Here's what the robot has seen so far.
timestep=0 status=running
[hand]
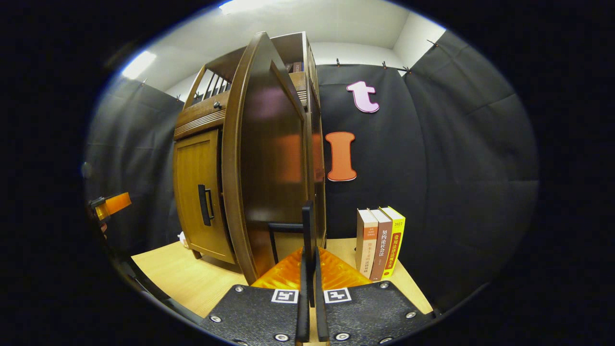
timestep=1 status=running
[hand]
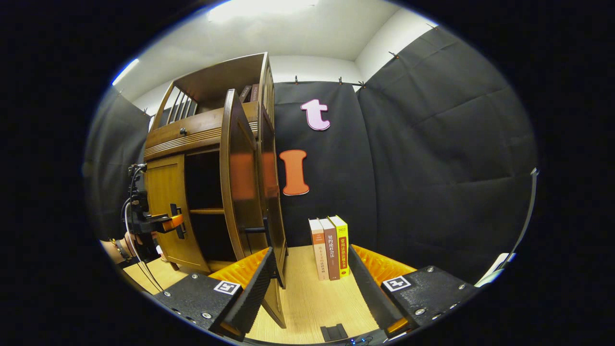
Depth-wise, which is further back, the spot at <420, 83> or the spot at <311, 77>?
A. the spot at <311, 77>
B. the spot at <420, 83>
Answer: A. the spot at <311, 77>
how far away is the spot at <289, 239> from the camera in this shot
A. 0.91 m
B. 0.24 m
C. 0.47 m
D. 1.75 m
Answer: A. 0.91 m
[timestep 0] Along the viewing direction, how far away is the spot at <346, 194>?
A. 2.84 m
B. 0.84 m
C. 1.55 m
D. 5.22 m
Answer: B. 0.84 m
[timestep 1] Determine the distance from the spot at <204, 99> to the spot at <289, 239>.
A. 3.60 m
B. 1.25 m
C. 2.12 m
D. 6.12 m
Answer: B. 1.25 m
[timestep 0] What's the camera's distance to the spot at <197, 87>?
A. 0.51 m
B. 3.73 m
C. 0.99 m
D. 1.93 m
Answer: A. 0.51 m
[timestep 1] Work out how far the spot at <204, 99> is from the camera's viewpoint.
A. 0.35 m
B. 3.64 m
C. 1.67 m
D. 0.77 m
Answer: D. 0.77 m
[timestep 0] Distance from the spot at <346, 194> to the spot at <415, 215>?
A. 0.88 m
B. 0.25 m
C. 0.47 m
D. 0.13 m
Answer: C. 0.47 m
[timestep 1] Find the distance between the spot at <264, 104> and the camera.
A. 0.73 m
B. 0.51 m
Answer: B. 0.51 m
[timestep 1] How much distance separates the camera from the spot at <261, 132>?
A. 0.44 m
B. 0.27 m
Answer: A. 0.44 m
